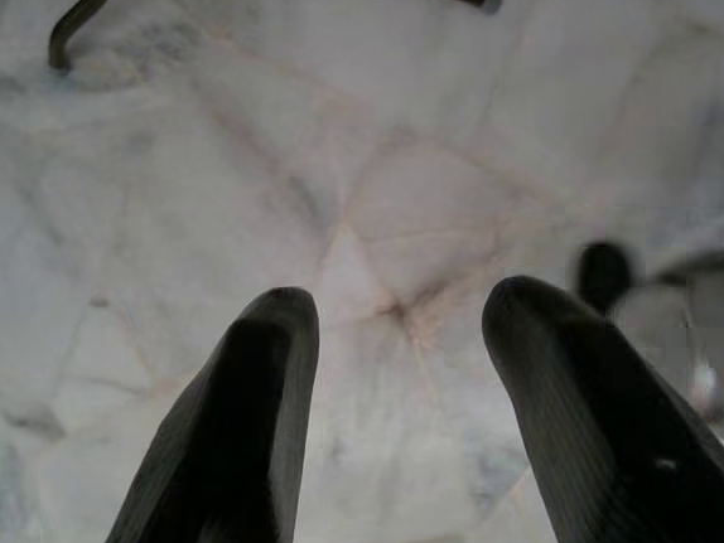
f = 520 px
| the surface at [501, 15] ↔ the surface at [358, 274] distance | 0.381 m |
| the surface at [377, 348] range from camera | 0.697 m |
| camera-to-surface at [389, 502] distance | 0.708 m |
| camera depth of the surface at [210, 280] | 0.754 m |
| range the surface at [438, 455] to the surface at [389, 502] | 0.100 m |
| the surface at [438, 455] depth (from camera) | 0.687 m |
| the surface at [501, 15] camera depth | 0.638 m |
